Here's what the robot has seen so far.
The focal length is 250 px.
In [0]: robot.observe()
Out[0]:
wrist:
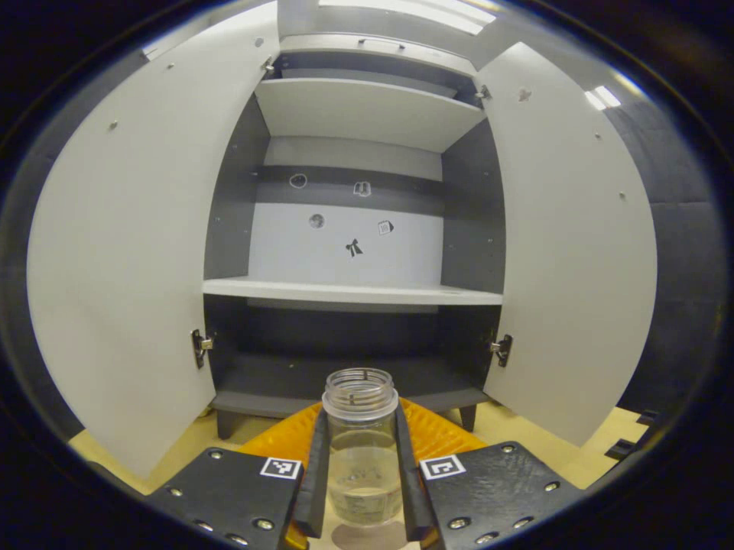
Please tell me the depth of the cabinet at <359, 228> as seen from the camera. 63.2 centimeters
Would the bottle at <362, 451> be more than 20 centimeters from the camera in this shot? nope
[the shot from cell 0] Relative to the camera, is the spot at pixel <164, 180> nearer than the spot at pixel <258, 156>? yep
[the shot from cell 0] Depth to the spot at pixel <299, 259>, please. 60.6 centimeters
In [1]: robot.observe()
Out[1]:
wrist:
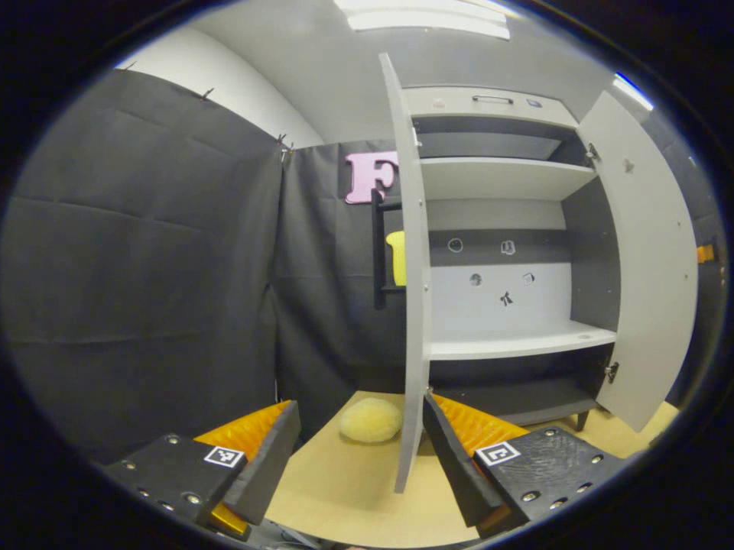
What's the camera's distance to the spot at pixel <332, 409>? 99.1 centimeters
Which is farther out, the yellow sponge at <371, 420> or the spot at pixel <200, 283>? the spot at pixel <200, 283>
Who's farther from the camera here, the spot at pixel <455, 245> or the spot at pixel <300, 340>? the spot at pixel <300, 340>
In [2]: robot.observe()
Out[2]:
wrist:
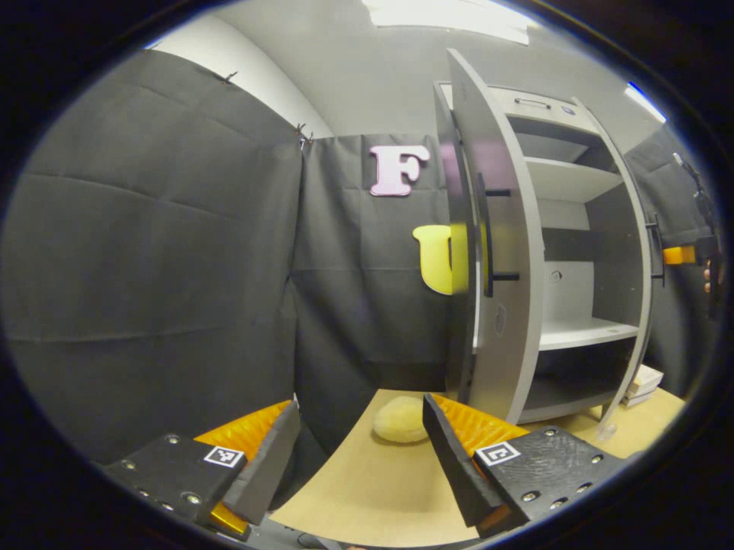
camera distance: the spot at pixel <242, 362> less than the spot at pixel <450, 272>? yep
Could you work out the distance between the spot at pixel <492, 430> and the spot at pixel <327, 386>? 101.6 centimeters
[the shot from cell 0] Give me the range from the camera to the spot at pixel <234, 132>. 31.9 centimeters
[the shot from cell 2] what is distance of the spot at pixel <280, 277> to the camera 95.1 centimeters
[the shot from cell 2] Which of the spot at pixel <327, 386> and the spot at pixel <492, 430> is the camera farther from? the spot at pixel <327, 386>
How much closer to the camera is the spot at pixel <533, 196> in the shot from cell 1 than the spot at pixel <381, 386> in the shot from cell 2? 30.2 centimeters
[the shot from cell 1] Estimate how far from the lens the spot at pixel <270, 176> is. 109.8 centimeters
